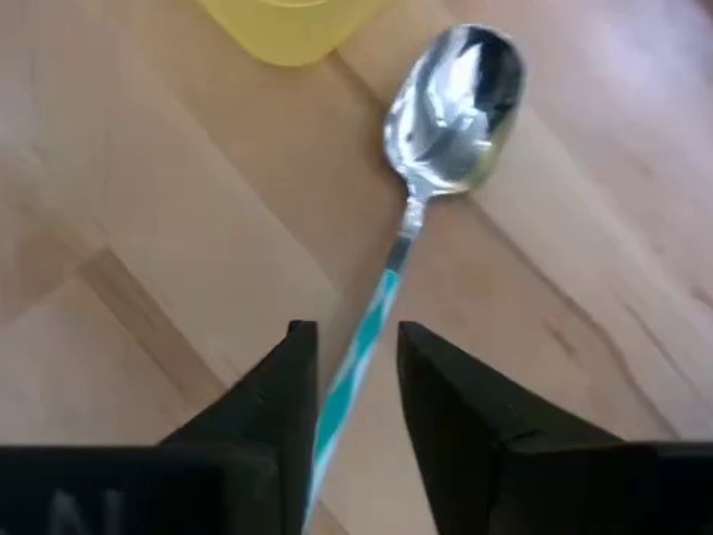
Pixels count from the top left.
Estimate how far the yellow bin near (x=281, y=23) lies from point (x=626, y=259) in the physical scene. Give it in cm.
13.4 cm
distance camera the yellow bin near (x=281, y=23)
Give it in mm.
147 mm
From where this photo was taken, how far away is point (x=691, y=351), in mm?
165 mm
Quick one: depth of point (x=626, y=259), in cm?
16.4 cm
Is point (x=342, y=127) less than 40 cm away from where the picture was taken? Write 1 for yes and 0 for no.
1
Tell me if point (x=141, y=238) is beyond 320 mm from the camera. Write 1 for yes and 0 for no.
0
